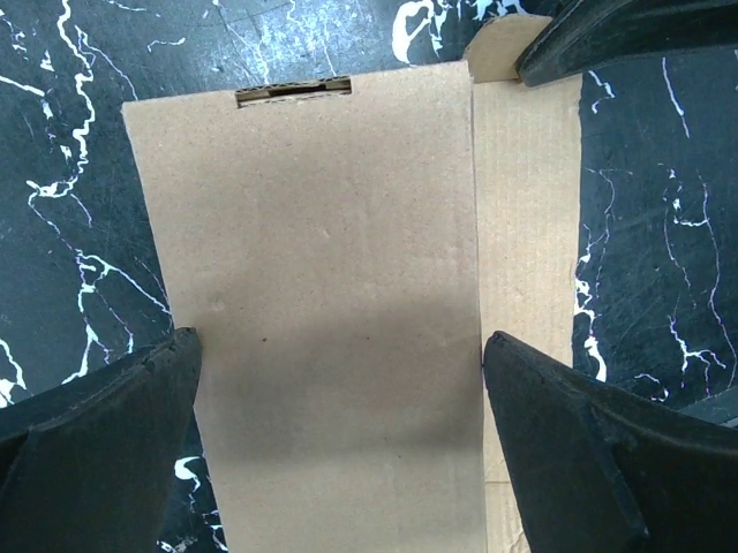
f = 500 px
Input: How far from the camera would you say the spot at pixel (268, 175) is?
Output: 13.2 centimeters.
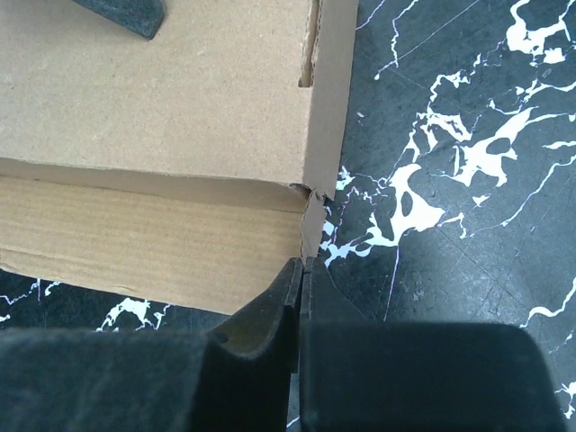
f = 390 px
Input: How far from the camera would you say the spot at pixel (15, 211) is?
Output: 21.2 centimeters.
